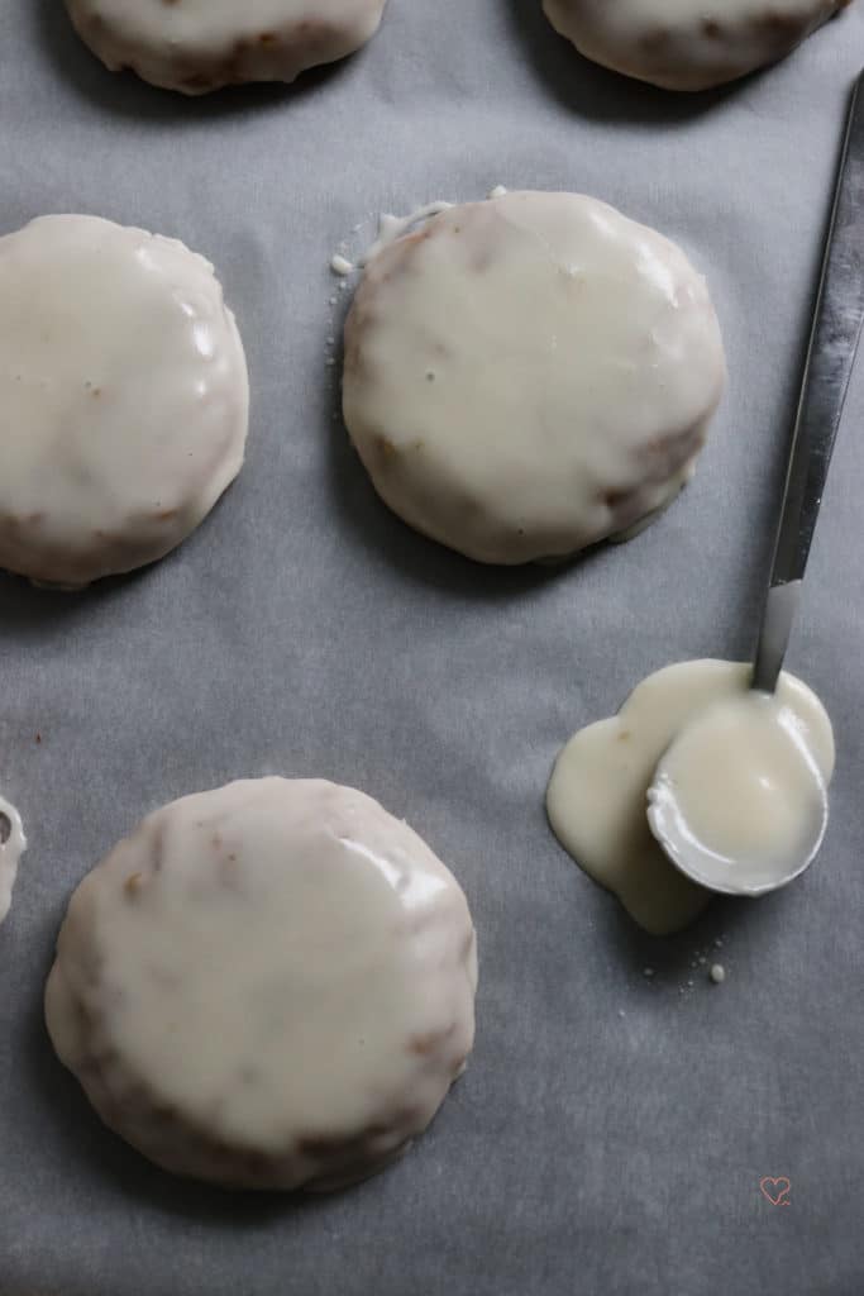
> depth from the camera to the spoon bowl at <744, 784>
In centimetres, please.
39.3 cm
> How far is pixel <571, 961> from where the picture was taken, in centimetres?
39.8 cm
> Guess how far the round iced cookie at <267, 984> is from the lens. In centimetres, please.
38.3 cm
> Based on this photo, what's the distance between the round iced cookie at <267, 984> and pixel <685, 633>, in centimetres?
10.8 cm
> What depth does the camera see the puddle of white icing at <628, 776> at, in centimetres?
40.2 cm
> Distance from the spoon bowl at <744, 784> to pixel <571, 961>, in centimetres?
4.8 cm
